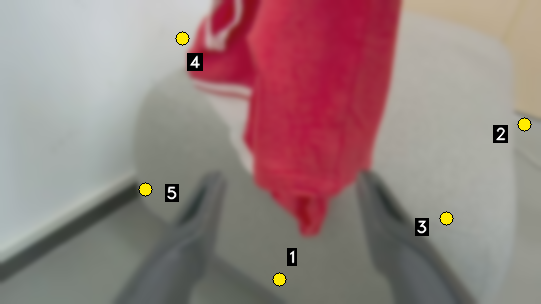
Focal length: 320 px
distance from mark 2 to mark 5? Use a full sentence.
As the crow flies, mark 2 to mark 5 is 161.4 cm.
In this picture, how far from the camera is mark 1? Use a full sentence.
The camera sees mark 1 at a depth of 45.2 cm.
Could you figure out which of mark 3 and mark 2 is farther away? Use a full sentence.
Checking mark 3 against mark 2, the farther from the camera turns out to be mark 2.
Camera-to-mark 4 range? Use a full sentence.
Judging by eye, mark 4 is 67.9 cm from the camera.
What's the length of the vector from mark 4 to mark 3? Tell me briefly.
Straight-line distance, mark 4 to mark 3: 59.3 cm.
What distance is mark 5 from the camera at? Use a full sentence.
From the lens, mark 5 is about 55.3 cm away.
